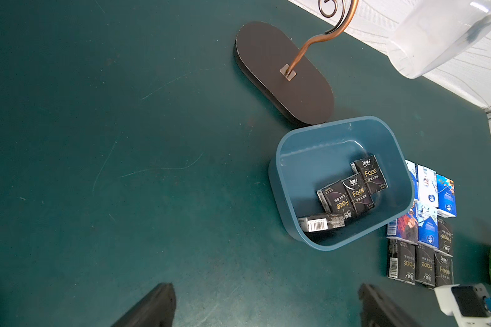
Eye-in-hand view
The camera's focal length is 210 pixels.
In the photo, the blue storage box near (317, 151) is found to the right of the gripper.
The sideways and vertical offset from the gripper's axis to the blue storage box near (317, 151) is 3.6 inches to the right and 1.7 inches down.
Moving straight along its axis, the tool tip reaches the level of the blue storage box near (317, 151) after 11.9 inches.
